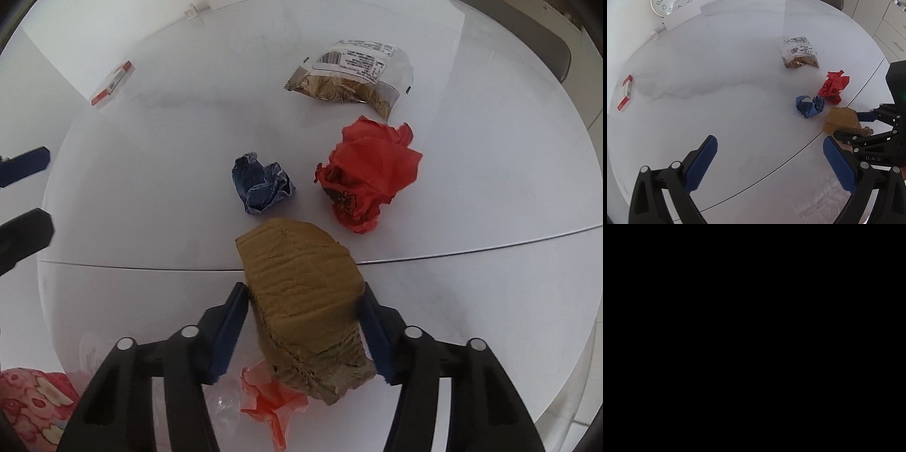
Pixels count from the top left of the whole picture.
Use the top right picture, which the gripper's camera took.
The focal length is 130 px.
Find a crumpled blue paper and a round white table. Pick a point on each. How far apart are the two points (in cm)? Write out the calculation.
Crumpled blue paper: pixel (809, 105), depth ≈ 22.0 cm
Round white table: pixel (708, 92), depth ≈ 26.4 cm
Difference in the image plane ≈ 20.6 cm
Depth difference = 26.4 - 22.0 = 4.4 cm
Total distance = √(difference in the image plane² + depth difference²) = √(20.6² + 4.4²) = 21.1 cm
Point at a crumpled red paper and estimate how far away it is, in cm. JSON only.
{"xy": [834, 86], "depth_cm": 22.1}
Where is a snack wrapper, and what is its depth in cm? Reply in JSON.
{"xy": [800, 52], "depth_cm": 27.2}
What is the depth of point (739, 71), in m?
0.288
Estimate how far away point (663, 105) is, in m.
0.249
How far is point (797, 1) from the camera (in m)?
0.500
